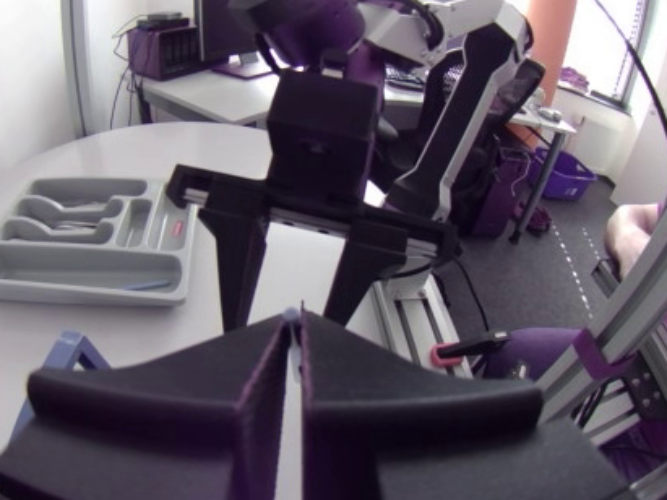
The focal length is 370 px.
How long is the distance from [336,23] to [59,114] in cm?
125.9

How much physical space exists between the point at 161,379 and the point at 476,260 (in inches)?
73.51

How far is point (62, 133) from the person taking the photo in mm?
978

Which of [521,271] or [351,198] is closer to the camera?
[351,198]

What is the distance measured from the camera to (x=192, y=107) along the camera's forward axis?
102.3 cm

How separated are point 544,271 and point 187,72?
78.00 inches

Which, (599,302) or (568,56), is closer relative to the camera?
(599,302)

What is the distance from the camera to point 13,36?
58.2 centimetres

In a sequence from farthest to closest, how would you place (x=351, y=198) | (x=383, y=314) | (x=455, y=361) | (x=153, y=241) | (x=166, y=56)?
(x=166, y=56) → (x=153, y=241) → (x=383, y=314) → (x=455, y=361) → (x=351, y=198)

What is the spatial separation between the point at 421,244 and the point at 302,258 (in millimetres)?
391

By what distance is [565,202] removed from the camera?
8.047 ft

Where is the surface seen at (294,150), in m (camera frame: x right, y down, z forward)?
(-0.017, -0.044, 0.158)

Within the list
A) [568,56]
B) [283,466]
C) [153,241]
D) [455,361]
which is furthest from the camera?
[568,56]

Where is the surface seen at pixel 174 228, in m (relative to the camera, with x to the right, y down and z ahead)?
(-0.265, -0.034, 0.575)

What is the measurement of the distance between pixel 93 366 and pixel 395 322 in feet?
1.143

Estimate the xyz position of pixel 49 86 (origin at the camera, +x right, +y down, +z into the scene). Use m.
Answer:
(-0.906, -0.513, 0.833)

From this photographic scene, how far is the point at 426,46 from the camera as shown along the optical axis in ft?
0.701

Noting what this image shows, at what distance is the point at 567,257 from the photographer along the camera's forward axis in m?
1.913

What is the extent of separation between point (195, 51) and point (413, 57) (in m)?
1.318

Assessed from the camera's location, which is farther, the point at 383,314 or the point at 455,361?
the point at 383,314

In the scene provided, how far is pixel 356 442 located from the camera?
0.040 m

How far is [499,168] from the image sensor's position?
151.6 cm

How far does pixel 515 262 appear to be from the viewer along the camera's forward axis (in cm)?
180.4
